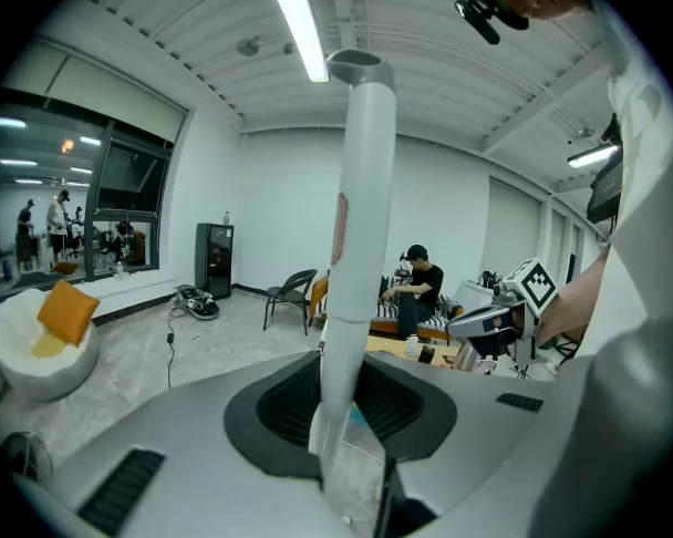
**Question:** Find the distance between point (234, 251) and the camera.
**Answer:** Looks like 2.49 meters.

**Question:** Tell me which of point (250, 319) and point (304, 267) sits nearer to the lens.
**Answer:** It's point (250, 319).

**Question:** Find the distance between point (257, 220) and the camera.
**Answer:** The depth is 2.39 meters.

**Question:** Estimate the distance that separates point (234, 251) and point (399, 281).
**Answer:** roughly 2.53 meters

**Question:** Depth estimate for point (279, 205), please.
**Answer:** Looks like 2.33 meters.

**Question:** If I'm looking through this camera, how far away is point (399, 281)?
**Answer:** Roughly 1.92 meters from the viewpoint.

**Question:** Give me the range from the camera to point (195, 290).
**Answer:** Its depth is about 1.79 meters.

